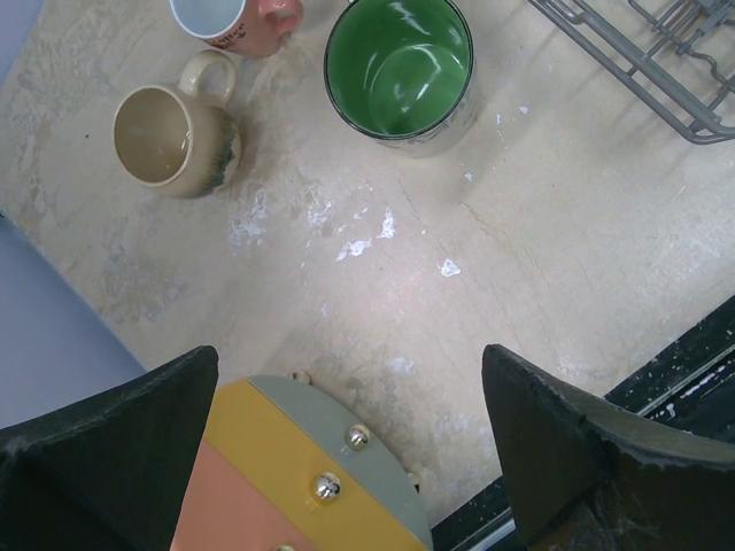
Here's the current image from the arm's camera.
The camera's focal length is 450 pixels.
Working up from the photo's lower edge, would the cream mug seen at (177, 142) be met later than the pink mug seen at (248, 28)?
Answer: No.
Compared with the cream mug seen at (177, 142), does the pink mug seen at (248, 28) have more room between it and the photo's top edge?
Answer: No.
